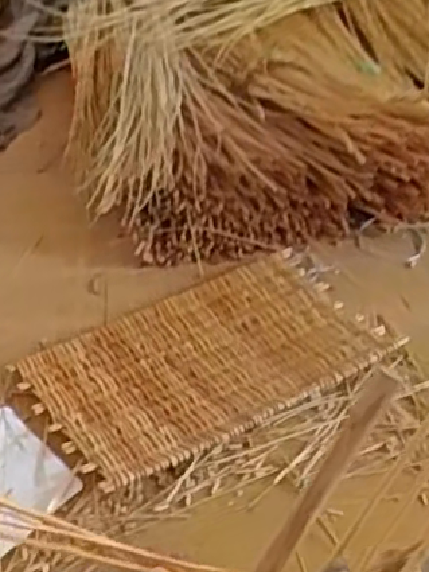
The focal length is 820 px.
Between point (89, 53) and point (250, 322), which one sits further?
point (89, 53)

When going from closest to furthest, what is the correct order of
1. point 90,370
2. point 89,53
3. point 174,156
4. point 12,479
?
point 12,479 < point 90,370 < point 174,156 < point 89,53

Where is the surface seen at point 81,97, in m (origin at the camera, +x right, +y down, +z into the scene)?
(-0.280, -0.391, 1.761)

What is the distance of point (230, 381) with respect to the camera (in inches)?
49.22

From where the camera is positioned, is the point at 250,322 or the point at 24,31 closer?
the point at 250,322

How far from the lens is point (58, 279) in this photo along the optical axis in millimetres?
1485

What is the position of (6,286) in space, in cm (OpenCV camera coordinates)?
(-37.7, 0.2, 148.3)

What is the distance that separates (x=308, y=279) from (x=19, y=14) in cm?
115.2

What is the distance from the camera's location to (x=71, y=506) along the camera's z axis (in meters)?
1.075

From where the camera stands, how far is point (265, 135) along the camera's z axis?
154.2cm

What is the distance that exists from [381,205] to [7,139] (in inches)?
34.12

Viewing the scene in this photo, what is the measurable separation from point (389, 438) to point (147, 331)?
0.429 meters

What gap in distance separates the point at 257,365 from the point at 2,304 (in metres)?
0.469

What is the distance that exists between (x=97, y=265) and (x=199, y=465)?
509 millimetres

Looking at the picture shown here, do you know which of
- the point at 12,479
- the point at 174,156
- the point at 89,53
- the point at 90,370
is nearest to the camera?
the point at 12,479

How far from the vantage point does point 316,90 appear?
1.582m

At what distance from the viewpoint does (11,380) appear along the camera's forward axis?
4.112ft

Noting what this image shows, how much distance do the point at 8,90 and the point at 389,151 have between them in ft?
3.353

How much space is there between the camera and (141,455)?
1126 mm

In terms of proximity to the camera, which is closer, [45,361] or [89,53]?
[45,361]

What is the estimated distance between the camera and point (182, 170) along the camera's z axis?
4.803ft

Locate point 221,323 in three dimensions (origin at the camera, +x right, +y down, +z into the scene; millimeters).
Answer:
(11, 65, 1368)

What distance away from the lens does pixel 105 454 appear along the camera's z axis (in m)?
1.124
